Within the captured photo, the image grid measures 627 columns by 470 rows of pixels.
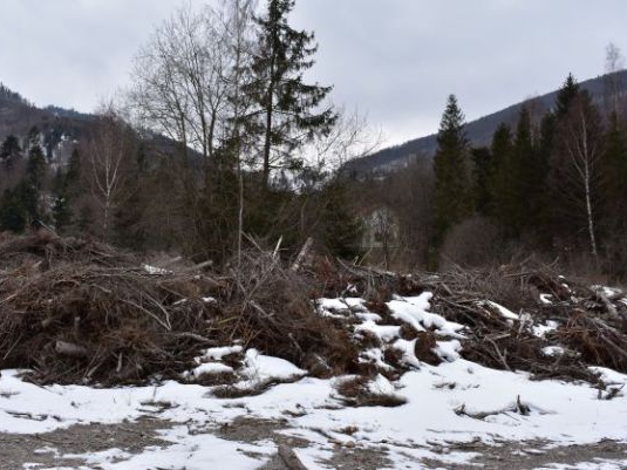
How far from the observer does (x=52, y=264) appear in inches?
357

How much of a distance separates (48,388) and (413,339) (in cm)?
455

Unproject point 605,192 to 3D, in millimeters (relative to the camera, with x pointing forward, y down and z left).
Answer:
(31496, -2210, -15276)

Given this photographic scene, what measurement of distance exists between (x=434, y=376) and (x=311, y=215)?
12.9 metres

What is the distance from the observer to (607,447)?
5.57m

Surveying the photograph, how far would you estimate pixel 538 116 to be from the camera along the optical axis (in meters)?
63.2

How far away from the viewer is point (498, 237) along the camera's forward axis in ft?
114

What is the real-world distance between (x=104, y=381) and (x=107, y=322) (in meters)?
0.86

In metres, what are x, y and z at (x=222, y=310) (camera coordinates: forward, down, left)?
(8.05, 1.02, 1.24)

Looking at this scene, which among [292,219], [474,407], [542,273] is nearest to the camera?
[474,407]

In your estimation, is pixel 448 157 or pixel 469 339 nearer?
pixel 469 339

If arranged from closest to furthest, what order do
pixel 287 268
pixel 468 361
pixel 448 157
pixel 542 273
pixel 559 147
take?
pixel 468 361, pixel 287 268, pixel 542 273, pixel 559 147, pixel 448 157

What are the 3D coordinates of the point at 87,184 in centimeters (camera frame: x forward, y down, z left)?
(3144, -268, 1204)

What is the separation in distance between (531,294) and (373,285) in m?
2.77

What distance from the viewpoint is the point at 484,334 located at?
28.7 ft

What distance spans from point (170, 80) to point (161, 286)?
12614mm

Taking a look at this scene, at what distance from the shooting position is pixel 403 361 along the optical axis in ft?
24.8

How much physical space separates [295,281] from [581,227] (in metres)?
27.4

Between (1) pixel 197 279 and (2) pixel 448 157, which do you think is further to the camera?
(2) pixel 448 157

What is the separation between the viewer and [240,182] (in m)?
17.6

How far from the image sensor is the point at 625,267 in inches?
1071

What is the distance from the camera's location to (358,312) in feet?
28.8

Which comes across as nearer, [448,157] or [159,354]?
[159,354]
